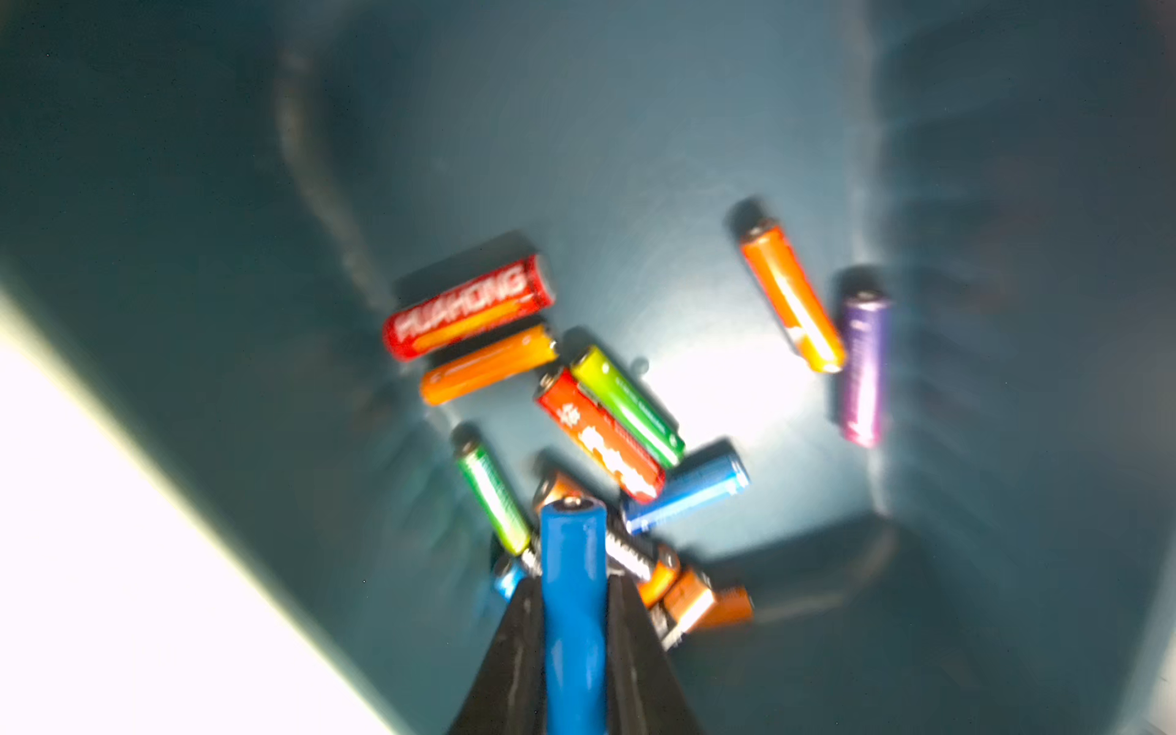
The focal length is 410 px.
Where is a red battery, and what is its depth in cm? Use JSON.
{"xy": [512, 292], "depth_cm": 10.9}
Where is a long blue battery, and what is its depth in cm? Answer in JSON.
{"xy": [573, 519], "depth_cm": 8.1}
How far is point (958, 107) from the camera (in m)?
0.088
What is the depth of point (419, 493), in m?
0.122
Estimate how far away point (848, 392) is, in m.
0.125
